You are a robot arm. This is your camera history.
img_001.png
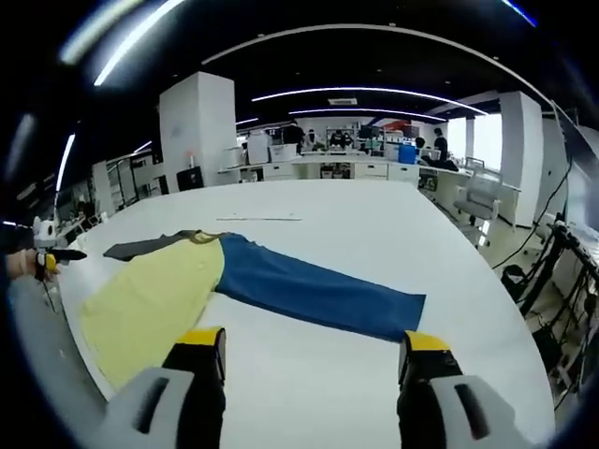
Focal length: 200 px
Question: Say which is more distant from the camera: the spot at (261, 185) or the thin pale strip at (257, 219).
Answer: spot at (261, 185)

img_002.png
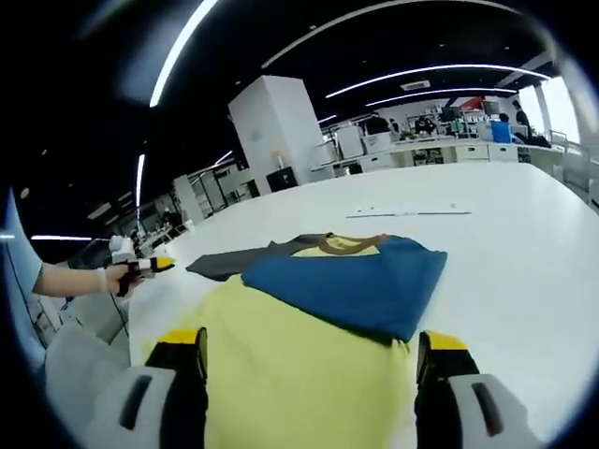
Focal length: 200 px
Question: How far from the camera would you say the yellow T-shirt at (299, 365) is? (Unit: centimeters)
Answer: 15.8

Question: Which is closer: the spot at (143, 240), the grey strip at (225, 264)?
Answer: grey strip at (225, 264)

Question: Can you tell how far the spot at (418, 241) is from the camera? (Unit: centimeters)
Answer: 27.9

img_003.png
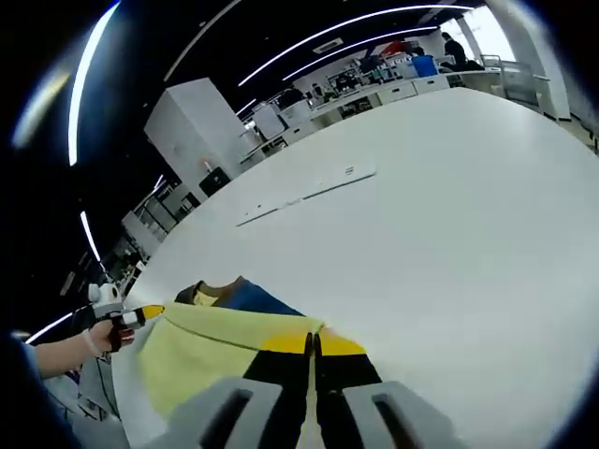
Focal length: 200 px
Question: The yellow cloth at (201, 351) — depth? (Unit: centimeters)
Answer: 15.8

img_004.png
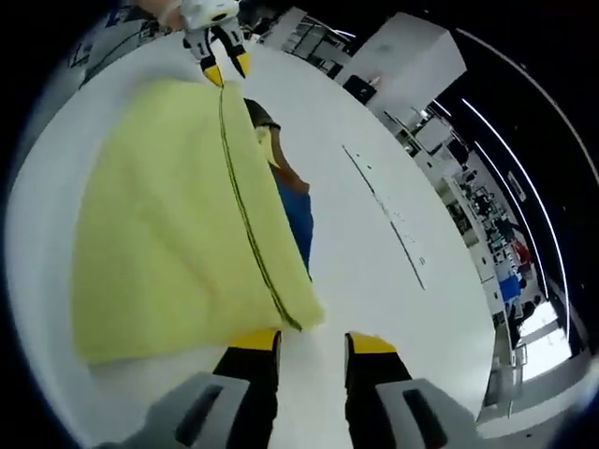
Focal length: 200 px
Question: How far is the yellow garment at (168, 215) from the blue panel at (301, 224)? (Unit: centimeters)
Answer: 11.0

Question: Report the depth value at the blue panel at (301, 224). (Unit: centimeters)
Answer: 17.3

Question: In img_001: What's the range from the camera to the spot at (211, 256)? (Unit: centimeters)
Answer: 38.4

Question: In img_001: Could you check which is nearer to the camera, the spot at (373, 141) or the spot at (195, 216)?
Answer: spot at (195, 216)

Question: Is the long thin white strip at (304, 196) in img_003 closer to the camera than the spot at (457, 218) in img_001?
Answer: yes

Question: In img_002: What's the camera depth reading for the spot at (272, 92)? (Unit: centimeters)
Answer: 226.5

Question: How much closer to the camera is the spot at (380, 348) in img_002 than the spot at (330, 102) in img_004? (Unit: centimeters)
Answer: 37.7

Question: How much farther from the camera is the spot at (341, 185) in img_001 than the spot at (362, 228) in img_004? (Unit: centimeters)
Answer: 68.8

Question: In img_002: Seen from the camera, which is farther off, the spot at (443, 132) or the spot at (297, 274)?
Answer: spot at (443, 132)

